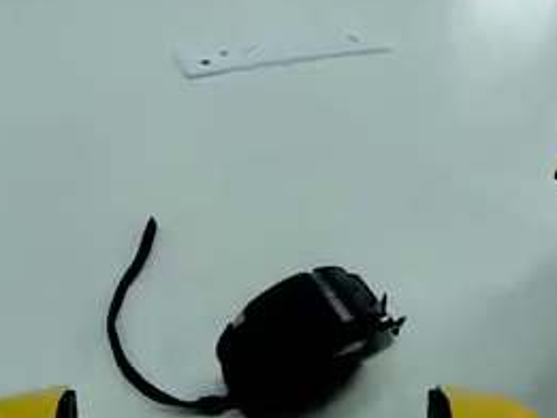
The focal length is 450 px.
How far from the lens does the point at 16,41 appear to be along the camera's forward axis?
0.487 m

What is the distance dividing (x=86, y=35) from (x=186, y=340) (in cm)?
43.5

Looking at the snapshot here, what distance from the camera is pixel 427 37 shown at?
2.170 feet

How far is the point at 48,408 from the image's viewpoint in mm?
86

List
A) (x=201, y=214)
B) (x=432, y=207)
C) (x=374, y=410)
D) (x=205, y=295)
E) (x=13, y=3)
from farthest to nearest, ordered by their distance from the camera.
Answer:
(x=13, y=3) > (x=432, y=207) > (x=201, y=214) > (x=205, y=295) > (x=374, y=410)

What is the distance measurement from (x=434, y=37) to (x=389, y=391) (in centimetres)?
59.2

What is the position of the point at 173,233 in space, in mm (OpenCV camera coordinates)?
(-76, 18, 323)

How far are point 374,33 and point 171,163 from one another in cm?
41.4

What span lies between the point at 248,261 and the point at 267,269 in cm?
1.5

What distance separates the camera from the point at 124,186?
346mm

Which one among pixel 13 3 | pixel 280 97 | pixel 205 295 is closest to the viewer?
pixel 205 295

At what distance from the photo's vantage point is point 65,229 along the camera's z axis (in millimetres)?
308

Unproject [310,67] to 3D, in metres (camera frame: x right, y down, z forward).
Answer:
(0.039, -0.170, 0.523)

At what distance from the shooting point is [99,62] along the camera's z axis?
46.8cm

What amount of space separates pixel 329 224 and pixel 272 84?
203 mm

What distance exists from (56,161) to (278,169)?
0.634 ft

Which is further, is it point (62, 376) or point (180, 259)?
point (180, 259)

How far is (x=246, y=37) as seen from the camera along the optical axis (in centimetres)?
55.8

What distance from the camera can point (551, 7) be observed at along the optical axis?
1.073 meters

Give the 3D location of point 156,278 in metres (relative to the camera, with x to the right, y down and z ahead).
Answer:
(-0.082, 0.047, 0.295)

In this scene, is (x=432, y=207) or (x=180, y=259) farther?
(x=432, y=207)

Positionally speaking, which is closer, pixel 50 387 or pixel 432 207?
pixel 50 387

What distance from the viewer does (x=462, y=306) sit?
0.313 m
